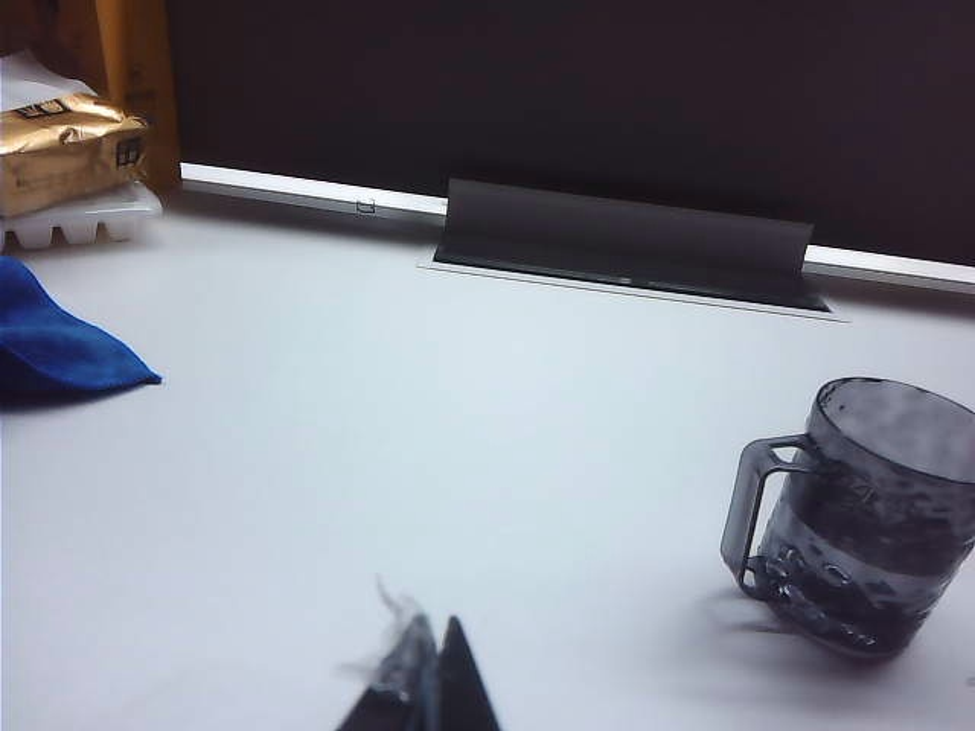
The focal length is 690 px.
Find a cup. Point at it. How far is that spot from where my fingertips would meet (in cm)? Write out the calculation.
Where the fingertips would meet: pixel (432, 644), depth ≈ 9.5 cm
Cup: pixel (869, 539), depth ≈ 27.0 cm
Ahead = object depth − fingertip depth = 27.0 − 9.5 = 17.5 cm
Right of the fingertips ≈ 15.2 cm
Down from the fingertips ≈ 2.9 cm
Straight-line distance = √(ahead² + right² + down²) = √(17.5² + 15.2² + 2.9²) = 23.4 cm
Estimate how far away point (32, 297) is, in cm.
45.3
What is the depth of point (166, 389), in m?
0.410
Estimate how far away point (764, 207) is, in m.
0.718
